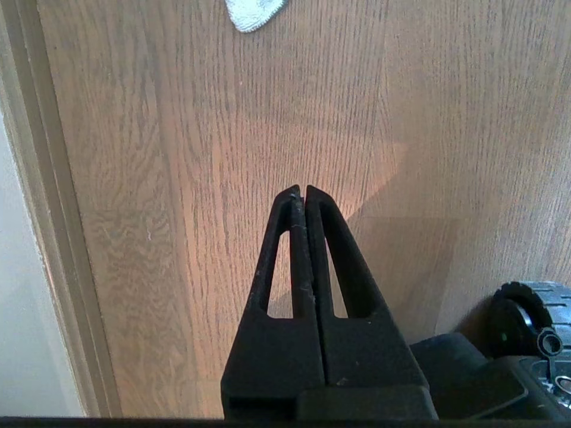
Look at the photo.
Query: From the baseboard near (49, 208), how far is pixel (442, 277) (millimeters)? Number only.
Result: 513
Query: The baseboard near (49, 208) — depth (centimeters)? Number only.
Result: 42.7
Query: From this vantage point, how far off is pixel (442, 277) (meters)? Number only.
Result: 0.556
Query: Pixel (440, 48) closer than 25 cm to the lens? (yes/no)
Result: No
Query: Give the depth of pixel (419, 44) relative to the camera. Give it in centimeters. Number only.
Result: 43.2
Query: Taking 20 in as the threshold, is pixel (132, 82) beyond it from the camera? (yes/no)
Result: No
